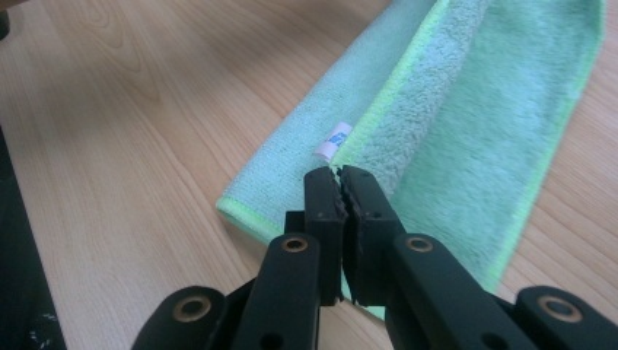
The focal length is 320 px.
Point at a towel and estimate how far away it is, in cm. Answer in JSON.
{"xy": [481, 75], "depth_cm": 20.0}
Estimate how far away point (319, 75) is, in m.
0.221
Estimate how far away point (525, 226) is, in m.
0.156
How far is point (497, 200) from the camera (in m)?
0.164
